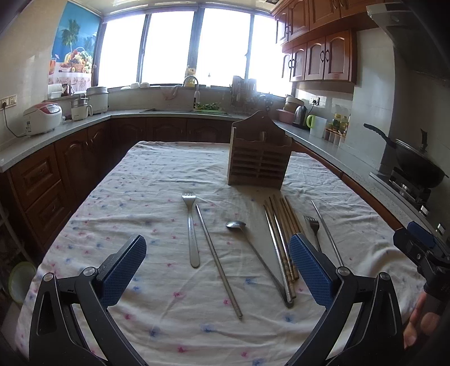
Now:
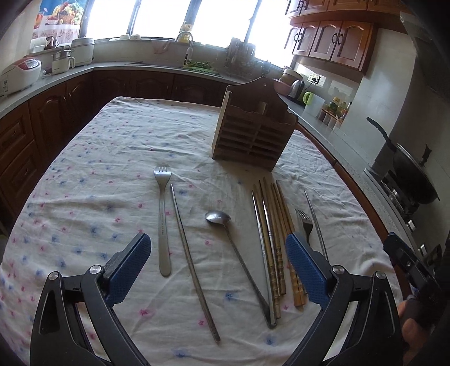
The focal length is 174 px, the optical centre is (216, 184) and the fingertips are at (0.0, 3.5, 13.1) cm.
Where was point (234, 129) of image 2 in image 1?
[242, 157]
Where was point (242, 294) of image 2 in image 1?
[260, 279]
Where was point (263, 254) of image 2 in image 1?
[276, 249]
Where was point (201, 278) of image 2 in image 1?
[224, 268]
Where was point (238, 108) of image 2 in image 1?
[243, 140]
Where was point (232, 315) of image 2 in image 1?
[252, 296]
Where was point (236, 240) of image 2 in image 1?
[252, 240]
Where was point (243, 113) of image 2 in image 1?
[248, 143]
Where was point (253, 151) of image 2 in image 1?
[261, 174]
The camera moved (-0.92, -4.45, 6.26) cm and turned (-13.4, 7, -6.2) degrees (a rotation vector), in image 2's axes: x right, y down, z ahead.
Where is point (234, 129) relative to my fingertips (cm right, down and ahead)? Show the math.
Match in image 1: (242, 157)
Lens distortion: too large to triangulate
Depth ≈ 31.1 cm
Right of the camera ≈ 3.3 cm
Down from the camera ≈ -10.4 cm
From the fingertips = (right, down, depth) − fingertips = (3.3, -10.4, 31.1) − (0.0, 3.5, 13.1) = (3.3, -13.9, 18.0) cm
Between the fingers? no
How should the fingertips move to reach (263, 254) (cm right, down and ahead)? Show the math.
Match in image 1: (276, 249)
Lens distortion: small
With the camera's turn undone = (276, 249) rotated by (13.4, -7, 6.2) degrees = (246, 209)
Disparity in y = 209 − 254 = -45 px
Pixels from centre = 209 − 184 = 25 px
Depth = (focal length × move down − pixels from centre × move ahead) / disparity = (174 × (-4.45) − 25 × 6.26) / (-45) = (-774.3 − 156.5) / (-45) = -930.8 / (-45) = 20.7 cm
Right of the camera ≈ 6.2 cm
Down from the camera ≈ 9.1 cm
From the fingertips = (right, down, depth) − fingertips = (6.2, 9.1, 20.7) − (0.0, 3.5, 13.1) = (6.2, 5.6, 7.6) cm
Between the fingers? no
